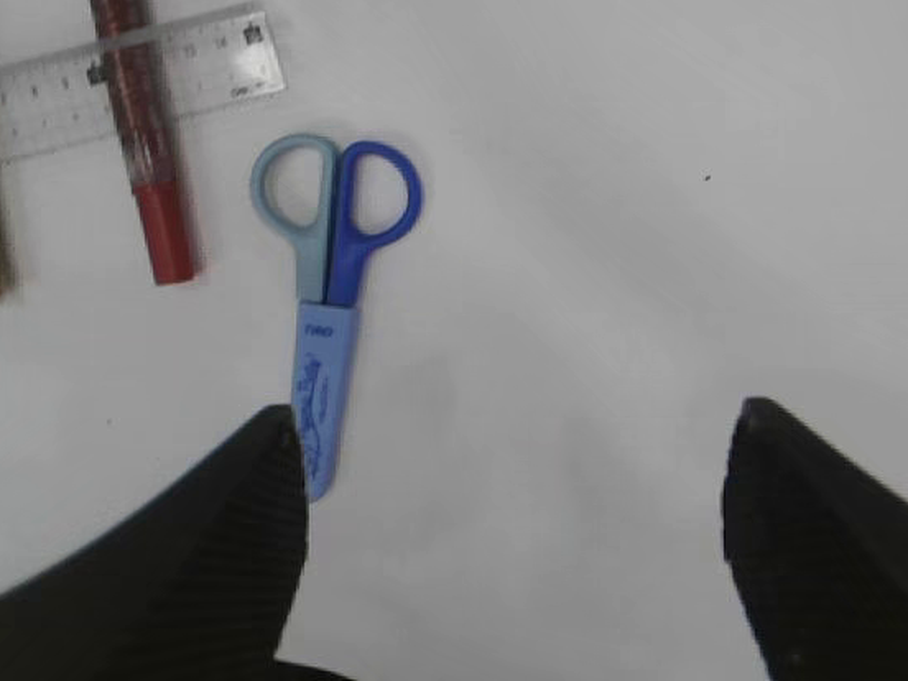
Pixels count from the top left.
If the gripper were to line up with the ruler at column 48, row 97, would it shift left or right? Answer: Left, that's it.
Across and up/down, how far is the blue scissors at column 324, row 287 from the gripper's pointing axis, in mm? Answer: Move 58 millimetres left and 44 millimetres down.
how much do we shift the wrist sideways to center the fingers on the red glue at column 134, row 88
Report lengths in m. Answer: Maybe 0.112 metres left.
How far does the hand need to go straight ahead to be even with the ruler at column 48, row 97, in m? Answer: The ruler at column 48, row 97 is 0.161 metres ahead.
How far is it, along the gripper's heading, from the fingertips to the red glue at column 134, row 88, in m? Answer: I'd say 0.151 metres.
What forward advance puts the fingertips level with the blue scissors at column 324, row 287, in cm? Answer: 13.5 centimetres ahead.
